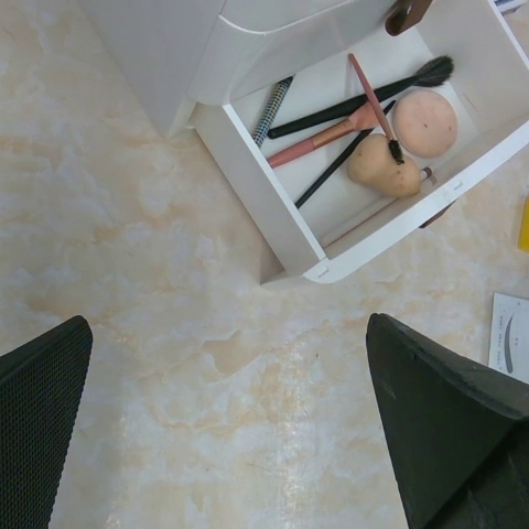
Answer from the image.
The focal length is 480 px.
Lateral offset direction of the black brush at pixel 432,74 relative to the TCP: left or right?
Right.

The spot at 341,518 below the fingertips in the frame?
Yes.

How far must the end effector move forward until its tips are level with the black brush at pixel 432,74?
Roughly 29.1 centimeters.

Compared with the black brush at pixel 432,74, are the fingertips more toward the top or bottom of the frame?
Bottom.

